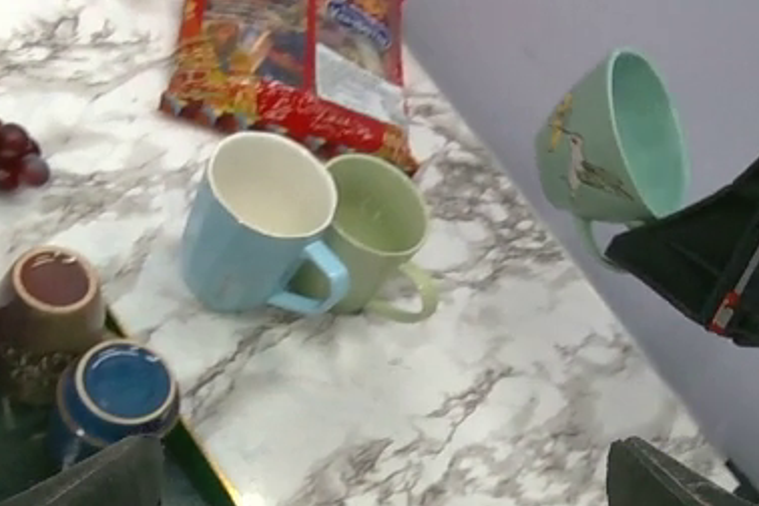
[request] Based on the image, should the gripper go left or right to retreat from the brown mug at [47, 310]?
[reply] right
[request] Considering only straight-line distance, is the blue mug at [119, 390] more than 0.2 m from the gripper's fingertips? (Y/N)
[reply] Y.
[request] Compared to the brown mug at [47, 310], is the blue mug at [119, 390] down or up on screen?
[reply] down
